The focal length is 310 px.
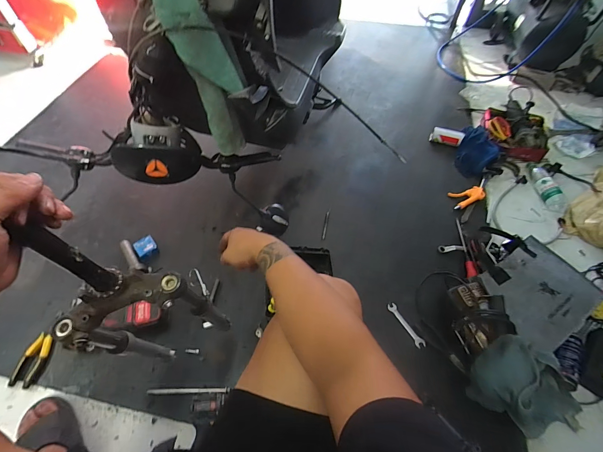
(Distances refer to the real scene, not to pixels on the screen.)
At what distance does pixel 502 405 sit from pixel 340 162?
96.5cm

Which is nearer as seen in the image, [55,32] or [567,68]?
[567,68]

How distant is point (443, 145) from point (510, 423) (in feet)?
3.313

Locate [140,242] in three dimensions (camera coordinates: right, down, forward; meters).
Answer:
(-0.538, 0.055, 1.048)

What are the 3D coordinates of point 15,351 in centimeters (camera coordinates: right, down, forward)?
(-81.1, 35.7, 88.9)

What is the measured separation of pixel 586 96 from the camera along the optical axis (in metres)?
1.462

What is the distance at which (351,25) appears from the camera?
1994mm

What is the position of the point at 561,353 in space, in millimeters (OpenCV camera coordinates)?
(784, 384, 947)

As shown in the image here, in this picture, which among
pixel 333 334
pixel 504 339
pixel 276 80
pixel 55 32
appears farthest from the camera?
pixel 55 32

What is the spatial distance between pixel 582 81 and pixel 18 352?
7.995 feet

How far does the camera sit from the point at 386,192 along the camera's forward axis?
4.013 feet

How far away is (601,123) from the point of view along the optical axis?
132.3cm

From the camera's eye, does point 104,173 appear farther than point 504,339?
Yes

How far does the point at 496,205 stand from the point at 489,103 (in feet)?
2.105

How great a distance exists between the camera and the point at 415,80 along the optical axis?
5.489 ft

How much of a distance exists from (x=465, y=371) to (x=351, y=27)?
1996 millimetres

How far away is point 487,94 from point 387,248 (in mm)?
1095

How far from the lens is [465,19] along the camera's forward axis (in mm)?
2008

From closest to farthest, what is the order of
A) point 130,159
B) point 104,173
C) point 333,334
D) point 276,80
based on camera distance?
1. point 333,334
2. point 130,159
3. point 276,80
4. point 104,173

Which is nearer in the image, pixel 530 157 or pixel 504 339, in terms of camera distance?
pixel 504 339

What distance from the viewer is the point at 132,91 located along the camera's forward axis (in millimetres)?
706

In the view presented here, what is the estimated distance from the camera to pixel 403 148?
4.420 feet

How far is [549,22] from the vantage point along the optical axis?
1387 mm
